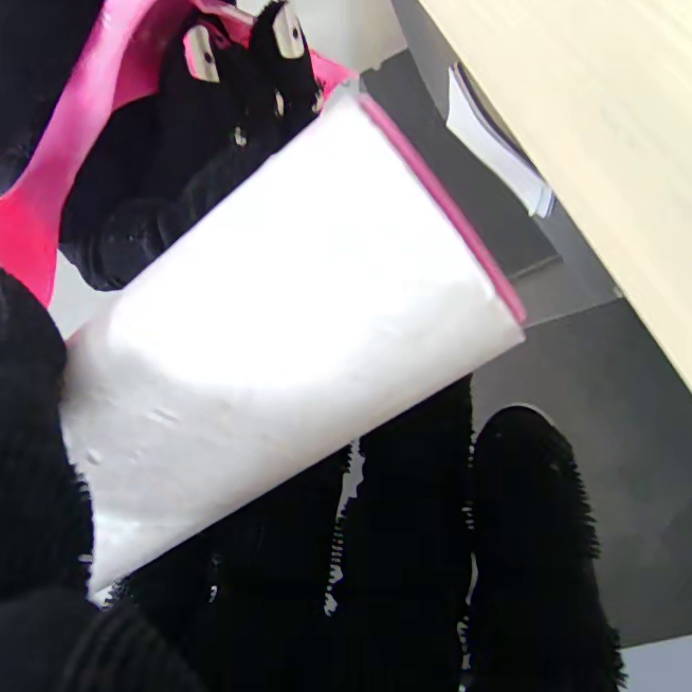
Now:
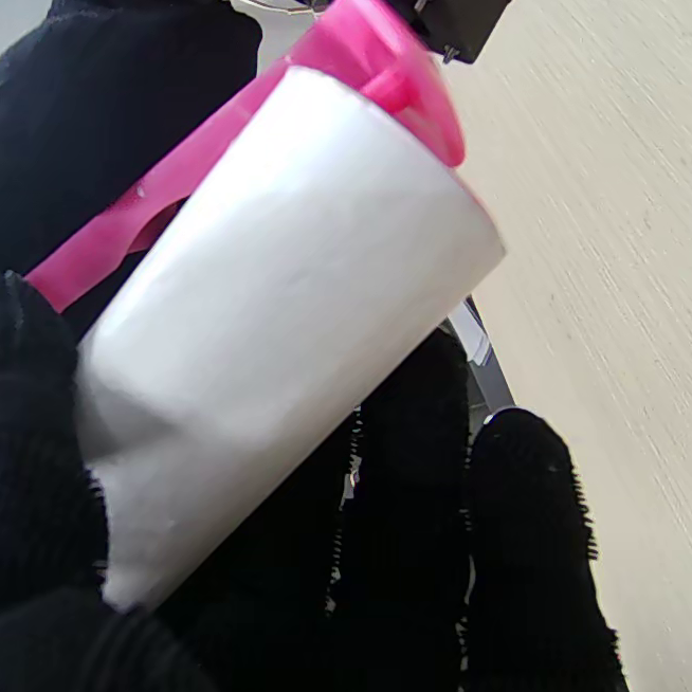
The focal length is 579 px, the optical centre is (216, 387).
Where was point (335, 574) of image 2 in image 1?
moved
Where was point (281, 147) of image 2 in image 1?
moved
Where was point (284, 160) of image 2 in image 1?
moved
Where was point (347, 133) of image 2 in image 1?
moved
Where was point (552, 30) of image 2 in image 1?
out of view
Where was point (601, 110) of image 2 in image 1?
out of view
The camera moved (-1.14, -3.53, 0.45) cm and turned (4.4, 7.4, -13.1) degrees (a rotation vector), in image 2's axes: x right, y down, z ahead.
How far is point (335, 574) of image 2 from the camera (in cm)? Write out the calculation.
Match in image 1: it moved, so can't triangulate
Estimated depth: about 11.1 cm
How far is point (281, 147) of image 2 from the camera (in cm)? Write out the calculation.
Match in image 1: it moved, so can't triangulate
Estimated depth: about 8.6 cm
